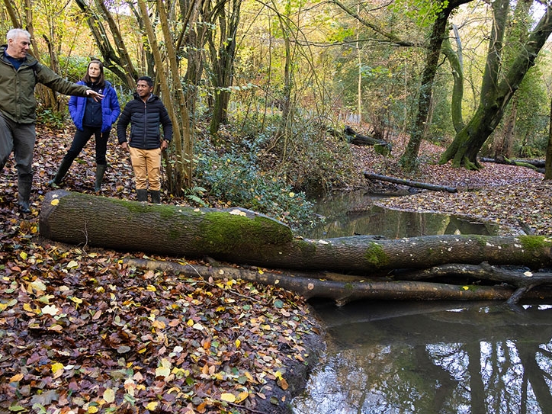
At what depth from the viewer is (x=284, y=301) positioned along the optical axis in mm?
5207

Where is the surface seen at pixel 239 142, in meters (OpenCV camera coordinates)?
(-1.21, -2.11, 12.77)

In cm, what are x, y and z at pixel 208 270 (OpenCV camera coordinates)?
(-87, 82, 505)

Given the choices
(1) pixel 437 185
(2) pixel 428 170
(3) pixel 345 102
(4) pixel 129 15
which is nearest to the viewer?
(4) pixel 129 15

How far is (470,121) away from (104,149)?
61.6 feet

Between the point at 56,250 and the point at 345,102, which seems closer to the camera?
the point at 56,250

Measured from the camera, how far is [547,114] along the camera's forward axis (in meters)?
30.3

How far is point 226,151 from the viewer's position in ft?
38.9

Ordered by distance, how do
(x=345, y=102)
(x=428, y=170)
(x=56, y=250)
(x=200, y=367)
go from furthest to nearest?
(x=345, y=102) → (x=428, y=170) → (x=56, y=250) → (x=200, y=367)

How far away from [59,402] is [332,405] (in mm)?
2197

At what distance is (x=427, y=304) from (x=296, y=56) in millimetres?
6971

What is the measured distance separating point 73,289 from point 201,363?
5.08 feet

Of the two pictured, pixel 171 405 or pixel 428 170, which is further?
pixel 428 170

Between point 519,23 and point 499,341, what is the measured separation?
15.7 meters

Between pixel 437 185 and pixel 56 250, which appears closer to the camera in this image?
pixel 56 250

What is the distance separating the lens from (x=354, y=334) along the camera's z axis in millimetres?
4848

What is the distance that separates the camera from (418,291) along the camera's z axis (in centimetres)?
590

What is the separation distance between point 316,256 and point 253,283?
1.01 m

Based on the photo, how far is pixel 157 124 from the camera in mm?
6056

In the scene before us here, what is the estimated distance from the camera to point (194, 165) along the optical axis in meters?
7.74

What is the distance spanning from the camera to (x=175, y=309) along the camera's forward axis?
163 inches

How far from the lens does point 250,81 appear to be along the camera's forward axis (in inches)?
543

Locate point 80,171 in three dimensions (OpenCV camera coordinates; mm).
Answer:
(-3632, -650, 7173)
